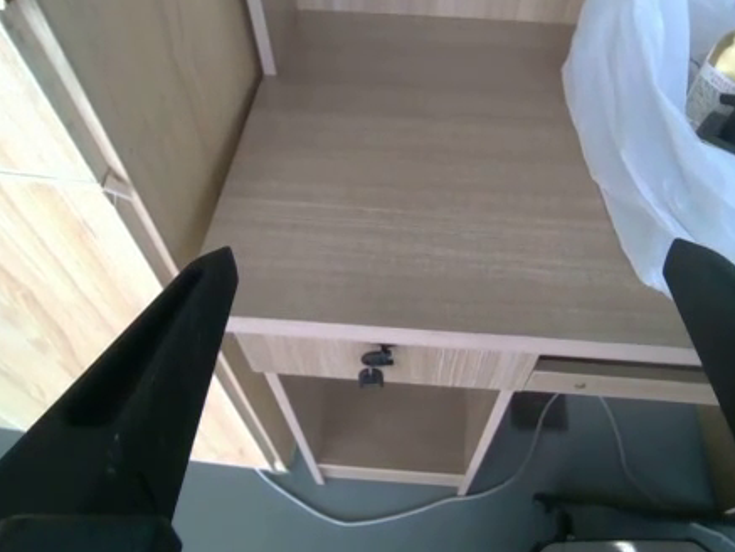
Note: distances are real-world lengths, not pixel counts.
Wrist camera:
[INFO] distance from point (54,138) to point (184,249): 16cm.
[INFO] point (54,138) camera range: 36cm.
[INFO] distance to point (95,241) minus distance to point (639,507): -53cm.
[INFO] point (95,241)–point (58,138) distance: 11cm.
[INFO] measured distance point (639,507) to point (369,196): 83cm.
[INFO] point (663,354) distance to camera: 43cm.
